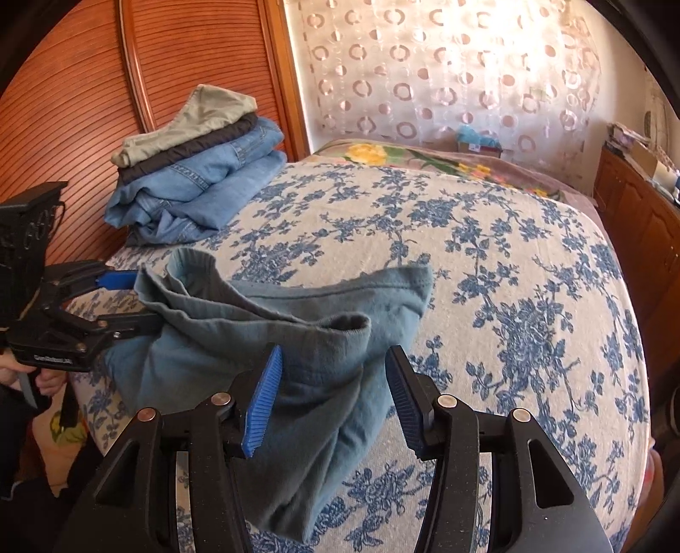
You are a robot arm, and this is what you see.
Tell me how far into the scene the point at (x=414, y=75) sits, measured from the camera.
4.5 feet

Distance, the point at (x=328, y=300) to the point at (x=246, y=286)?
0.3 feet

What's the camera depth reading for the point at (x=185, y=400)?
0.4 feet

I'd like to know which is nearer the camera: the point at (x=318, y=114) or the point at (x=408, y=98).
the point at (x=408, y=98)

How far from the point at (x=414, y=75) is the point at (x=318, y=114)?
3.0 feet

